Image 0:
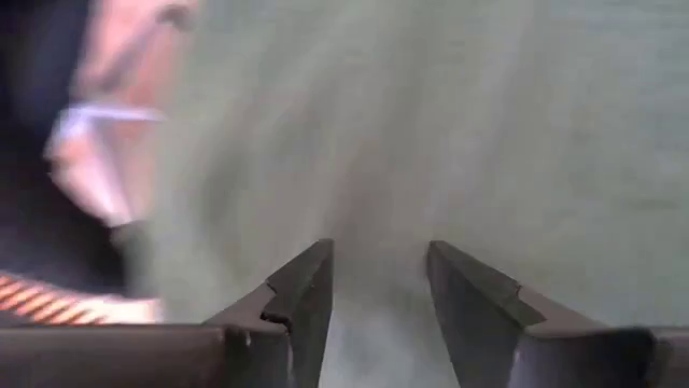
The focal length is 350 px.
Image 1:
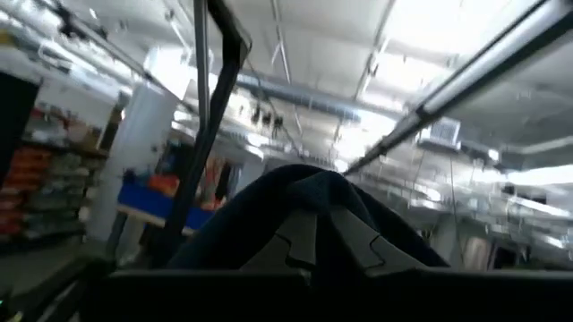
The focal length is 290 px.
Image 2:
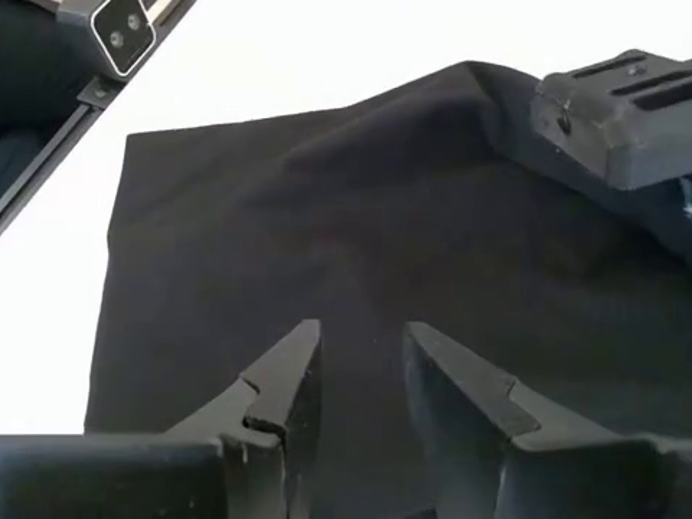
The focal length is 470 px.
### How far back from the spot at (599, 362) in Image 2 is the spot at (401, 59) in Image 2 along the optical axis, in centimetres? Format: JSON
{"estimate_cm": 13.4}

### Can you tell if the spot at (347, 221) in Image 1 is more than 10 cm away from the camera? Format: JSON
{"estimate": false}

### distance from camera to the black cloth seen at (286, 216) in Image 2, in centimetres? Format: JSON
{"estimate_cm": 24.0}

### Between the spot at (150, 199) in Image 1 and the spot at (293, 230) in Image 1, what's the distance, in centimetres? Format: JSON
{"estimate_cm": 260.3}

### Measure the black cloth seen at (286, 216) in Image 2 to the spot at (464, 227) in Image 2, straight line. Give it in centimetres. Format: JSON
{"estimate_cm": 8.9}

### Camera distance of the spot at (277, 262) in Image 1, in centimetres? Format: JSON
{"estimate_cm": 6.1}

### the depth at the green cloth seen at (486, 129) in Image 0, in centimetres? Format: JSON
{"estimate_cm": 11.6}

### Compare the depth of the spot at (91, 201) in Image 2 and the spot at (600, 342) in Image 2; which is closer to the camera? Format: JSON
{"estimate": "spot at (600, 342) in Image 2"}

